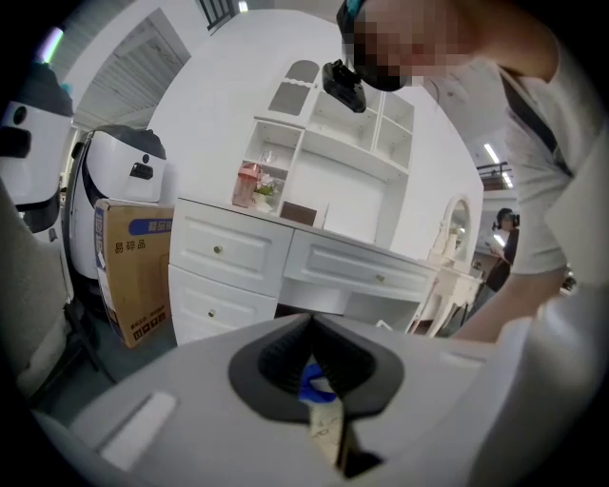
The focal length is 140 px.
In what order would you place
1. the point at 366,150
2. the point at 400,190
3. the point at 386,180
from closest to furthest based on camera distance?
the point at 366,150 → the point at 400,190 → the point at 386,180

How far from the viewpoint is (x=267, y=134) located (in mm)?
757

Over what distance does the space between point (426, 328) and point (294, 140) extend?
2433 mm

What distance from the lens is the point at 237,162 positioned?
87.1cm

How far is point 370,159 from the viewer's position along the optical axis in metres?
0.771

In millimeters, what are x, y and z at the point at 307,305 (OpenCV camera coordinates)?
(0, 509, 1101)

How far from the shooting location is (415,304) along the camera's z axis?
0.527 meters

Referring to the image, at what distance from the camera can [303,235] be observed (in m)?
0.391

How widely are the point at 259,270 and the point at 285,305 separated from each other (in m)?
0.802

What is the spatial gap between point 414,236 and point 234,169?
5.121 ft

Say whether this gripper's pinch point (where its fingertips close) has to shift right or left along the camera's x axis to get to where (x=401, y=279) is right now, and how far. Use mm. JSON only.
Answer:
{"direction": "right", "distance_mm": 320}

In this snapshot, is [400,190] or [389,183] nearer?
[400,190]

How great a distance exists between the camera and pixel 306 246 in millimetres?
398

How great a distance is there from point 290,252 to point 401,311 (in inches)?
24.93

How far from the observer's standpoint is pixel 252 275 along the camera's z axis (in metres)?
0.398

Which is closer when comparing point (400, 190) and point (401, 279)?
point (401, 279)

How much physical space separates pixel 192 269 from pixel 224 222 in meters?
0.193

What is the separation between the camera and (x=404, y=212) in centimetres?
106.4

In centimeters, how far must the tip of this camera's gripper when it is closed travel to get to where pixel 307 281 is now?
31.1

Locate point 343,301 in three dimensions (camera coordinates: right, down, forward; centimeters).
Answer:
(30.1, 48.6, 112.8)

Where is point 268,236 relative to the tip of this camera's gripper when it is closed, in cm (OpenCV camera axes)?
(-11.5, -7.2, 27.4)

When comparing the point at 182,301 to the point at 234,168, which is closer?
the point at 182,301

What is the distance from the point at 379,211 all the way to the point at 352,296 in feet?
2.318

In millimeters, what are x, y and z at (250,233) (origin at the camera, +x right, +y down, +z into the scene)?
(-158, -26, 379)

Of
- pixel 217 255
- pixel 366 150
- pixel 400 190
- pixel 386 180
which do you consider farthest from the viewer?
pixel 386 180

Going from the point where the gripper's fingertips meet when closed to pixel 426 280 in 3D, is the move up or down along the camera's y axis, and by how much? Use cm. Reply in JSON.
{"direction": "down", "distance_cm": 9.3}

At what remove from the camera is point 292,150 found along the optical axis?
89.1 cm
